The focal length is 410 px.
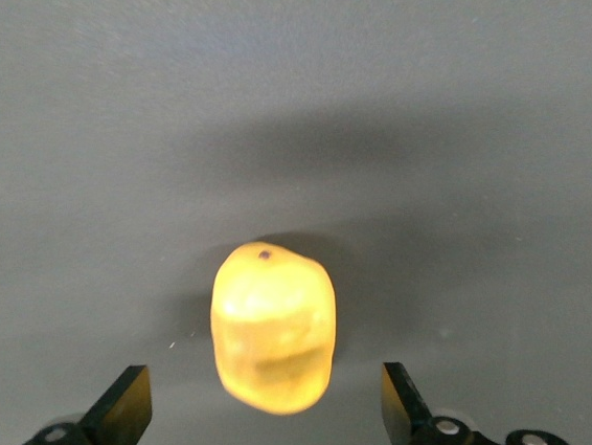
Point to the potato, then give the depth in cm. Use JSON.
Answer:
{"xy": [271, 329], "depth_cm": 17.9}

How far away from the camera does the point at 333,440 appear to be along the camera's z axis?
0.264 metres

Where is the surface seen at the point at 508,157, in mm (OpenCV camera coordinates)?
(104, -32, 199)

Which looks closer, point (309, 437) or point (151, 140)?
point (151, 140)

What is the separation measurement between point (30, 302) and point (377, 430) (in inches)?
8.79

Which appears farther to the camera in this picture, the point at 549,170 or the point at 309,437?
the point at 309,437

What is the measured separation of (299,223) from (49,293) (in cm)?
13.7

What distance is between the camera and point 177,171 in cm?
19.0

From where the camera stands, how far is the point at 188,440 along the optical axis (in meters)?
0.256

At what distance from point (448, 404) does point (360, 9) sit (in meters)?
0.235

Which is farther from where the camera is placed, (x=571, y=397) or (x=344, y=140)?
(x=571, y=397)

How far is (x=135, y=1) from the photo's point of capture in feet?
0.537

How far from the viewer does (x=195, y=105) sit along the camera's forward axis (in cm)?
18.0

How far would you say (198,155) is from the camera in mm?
188

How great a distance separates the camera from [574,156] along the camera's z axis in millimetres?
201

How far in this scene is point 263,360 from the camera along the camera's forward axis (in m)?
0.183

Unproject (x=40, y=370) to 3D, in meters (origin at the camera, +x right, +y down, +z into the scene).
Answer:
(-0.147, 0.085, 0.227)

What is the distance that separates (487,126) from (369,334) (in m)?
0.127
